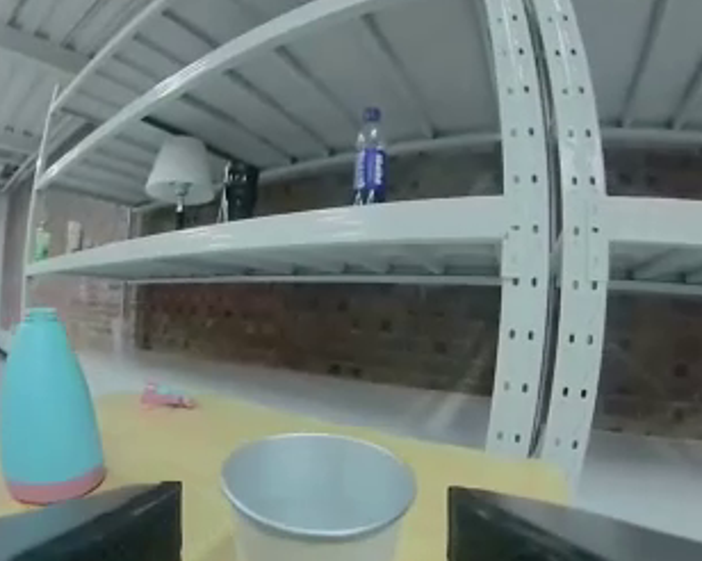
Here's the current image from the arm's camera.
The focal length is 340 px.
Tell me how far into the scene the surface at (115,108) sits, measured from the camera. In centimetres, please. I'd say 142.7 cm.
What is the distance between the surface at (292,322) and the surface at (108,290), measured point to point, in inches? It comes to 61.2 in.
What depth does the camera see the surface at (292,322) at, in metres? Maybe 1.304 m.
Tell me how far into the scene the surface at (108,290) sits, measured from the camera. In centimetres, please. Roughly 198.2 cm from the viewpoint.
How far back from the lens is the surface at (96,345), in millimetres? Depth: 2013 mm.
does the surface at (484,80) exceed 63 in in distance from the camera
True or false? false
